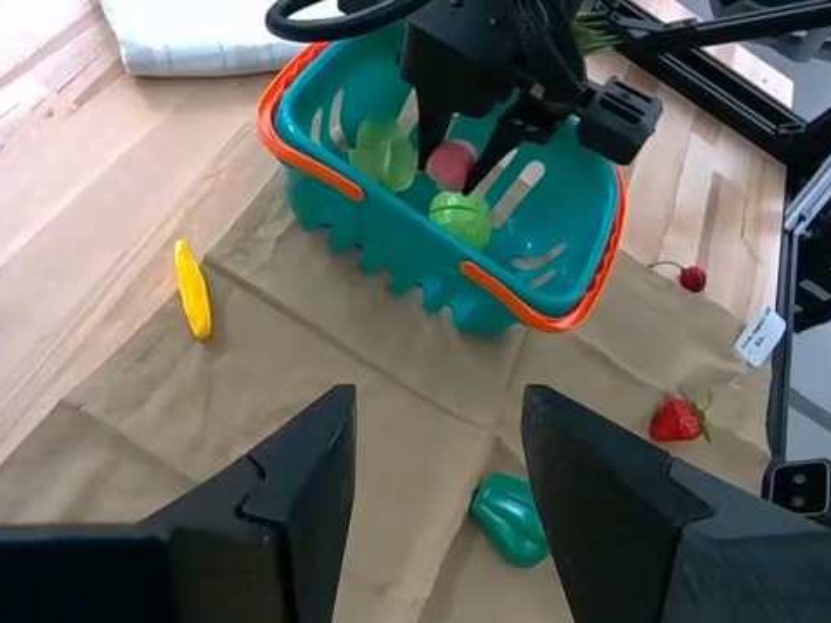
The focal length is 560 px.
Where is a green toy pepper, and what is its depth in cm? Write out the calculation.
Position in the image: (504, 511)
Edge pixels: (487, 482), (542, 559)
Span in the image = √((542 - 487)² + (559 - 482)²) = 95 px
Actual span ≈ 5.3 cm
Depth = focal length × actual span / span in the image = 560 × 5.3 / 95 = 31.2 cm
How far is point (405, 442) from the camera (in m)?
0.356
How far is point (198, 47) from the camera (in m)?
0.403
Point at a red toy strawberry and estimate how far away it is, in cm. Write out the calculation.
Position in the image: (677, 424)
Edge pixels: (677, 396), (679, 440)
Span in the image = √((679 - 677)² + (440 - 396)²) = 44 px
Actual span ≈ 3.2 cm
Depth = focal length × actual span / span in the image = 560 × 3.2 / 44 = 40.7 cm
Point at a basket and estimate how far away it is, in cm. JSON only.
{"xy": [516, 296], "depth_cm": 31.6}
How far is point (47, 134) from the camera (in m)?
0.363
